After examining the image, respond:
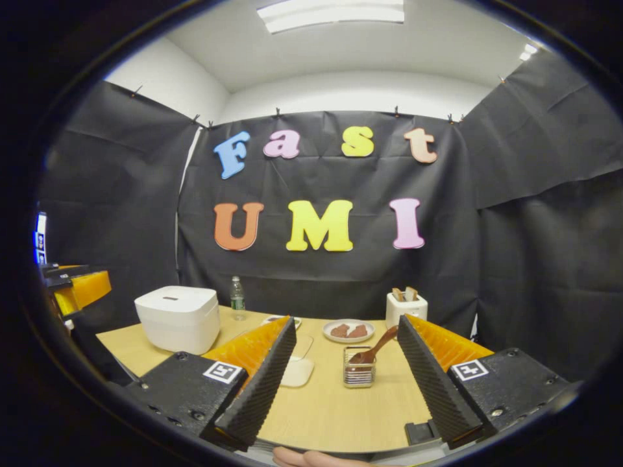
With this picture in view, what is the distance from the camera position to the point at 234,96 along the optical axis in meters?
1.840

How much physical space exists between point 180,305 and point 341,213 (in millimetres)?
900

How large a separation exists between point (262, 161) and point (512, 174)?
1405 millimetres

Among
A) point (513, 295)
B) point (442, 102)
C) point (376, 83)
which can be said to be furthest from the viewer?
point (376, 83)

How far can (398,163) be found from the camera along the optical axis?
42.45 inches

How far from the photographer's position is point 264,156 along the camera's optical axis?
47.56 inches

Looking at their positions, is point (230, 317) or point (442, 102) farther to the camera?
point (442, 102)

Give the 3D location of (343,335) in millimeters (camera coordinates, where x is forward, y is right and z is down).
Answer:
(690, 108, 433)

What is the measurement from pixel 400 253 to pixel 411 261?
81 millimetres

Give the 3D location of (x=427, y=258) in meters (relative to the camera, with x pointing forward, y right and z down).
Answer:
(0.974, 0.616, 0.152)

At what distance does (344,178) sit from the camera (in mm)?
1130

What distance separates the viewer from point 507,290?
61.9 cm

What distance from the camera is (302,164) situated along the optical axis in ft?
3.871

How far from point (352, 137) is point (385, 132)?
23.5 cm

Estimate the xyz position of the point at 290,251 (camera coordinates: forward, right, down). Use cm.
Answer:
(110.9, -11.5, 11.2)

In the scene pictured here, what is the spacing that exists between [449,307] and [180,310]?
4.040 ft

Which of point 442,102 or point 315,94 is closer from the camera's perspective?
point 442,102

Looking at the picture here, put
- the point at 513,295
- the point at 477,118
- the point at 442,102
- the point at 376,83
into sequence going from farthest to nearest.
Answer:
the point at 376,83
the point at 442,102
the point at 477,118
the point at 513,295

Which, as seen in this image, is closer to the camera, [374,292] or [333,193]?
[374,292]

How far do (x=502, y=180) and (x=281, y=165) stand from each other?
125.4cm

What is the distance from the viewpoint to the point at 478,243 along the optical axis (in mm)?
883

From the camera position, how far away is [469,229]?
2.996 feet

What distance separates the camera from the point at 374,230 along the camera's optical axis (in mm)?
1048
